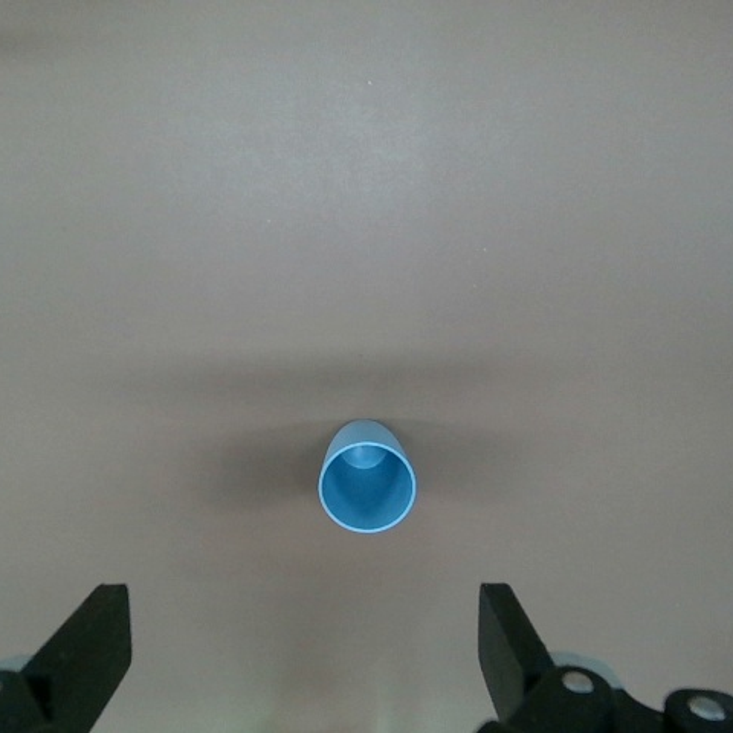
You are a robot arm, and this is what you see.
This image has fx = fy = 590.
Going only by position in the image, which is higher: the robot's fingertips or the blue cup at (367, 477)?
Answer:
In the image, the blue cup at (367, 477) appears higher than the robot's fingertips.
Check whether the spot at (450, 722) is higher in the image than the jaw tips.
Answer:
No.
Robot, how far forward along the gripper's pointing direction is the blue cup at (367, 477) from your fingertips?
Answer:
Roughly 15.9 inches.
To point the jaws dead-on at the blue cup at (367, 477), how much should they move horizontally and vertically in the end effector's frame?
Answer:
It's 1.3 inches to the right and 2.9 inches down in the gripper's frame.
